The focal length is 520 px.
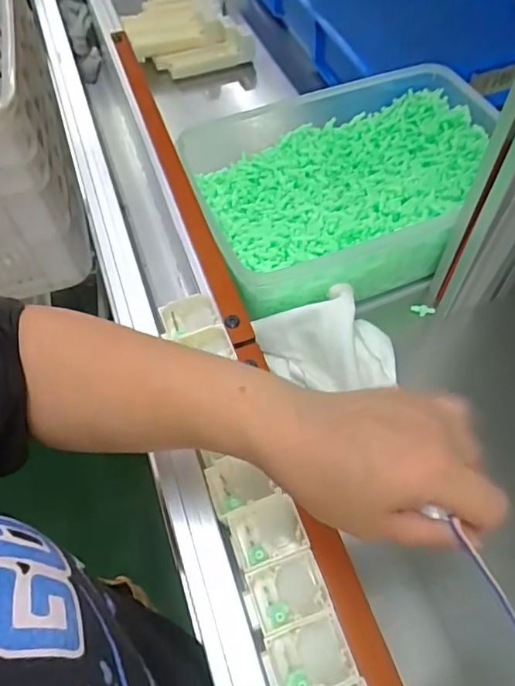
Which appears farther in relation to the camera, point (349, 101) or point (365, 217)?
point (349, 101)

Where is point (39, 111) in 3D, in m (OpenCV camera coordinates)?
(-0.311, -0.331, 0.743)

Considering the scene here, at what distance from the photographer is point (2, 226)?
70.0 cm

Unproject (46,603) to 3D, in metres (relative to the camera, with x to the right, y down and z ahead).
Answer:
(-0.085, 0.105, 0.210)

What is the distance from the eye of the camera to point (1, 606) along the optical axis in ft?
0.63

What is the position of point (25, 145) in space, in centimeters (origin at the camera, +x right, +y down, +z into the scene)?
(-28.4, -24.2, 63.6)

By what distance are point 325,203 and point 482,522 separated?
45.3 centimetres

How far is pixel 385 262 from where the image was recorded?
0.54 m

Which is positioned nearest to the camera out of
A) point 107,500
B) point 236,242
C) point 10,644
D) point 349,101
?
point 10,644

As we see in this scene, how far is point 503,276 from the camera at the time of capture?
0.56 m

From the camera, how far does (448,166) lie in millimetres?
606

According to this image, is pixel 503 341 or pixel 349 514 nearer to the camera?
pixel 349 514

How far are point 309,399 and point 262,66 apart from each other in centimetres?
78.7

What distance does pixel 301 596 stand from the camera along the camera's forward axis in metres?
0.32

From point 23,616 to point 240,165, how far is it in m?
0.55

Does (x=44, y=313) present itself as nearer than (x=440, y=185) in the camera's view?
Yes

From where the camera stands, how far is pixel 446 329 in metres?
0.61

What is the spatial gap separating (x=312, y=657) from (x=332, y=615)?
0.03 meters

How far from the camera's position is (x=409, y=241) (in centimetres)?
52.1

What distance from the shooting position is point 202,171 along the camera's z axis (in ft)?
2.13

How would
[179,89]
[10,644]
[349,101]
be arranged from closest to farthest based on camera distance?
1. [10,644]
2. [349,101]
3. [179,89]

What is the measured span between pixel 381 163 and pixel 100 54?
50.3 centimetres

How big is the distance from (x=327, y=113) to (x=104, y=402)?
1.710ft
